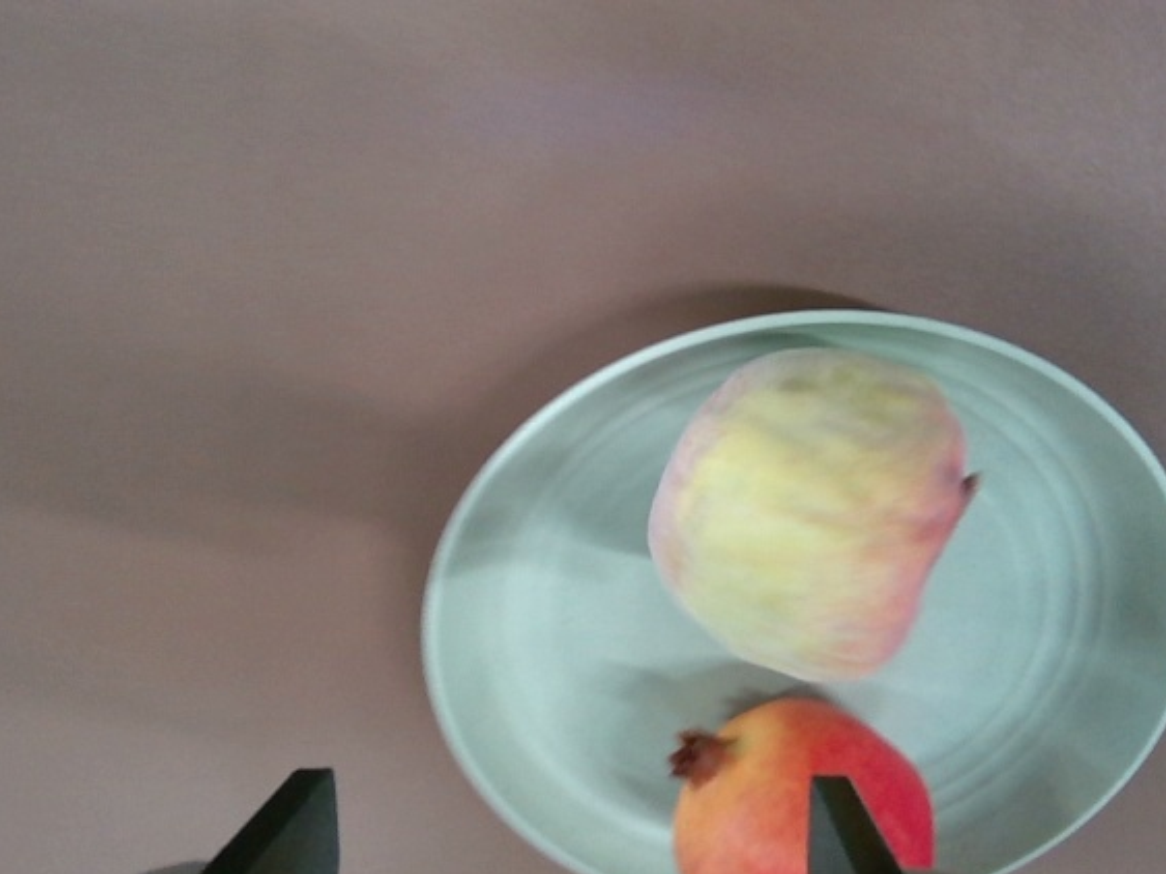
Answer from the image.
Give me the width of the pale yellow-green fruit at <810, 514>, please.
Roughly 6.5 centimetres.
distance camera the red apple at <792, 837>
It's about 22.5 centimetres away.
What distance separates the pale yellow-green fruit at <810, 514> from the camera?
Around 17.2 centimetres.
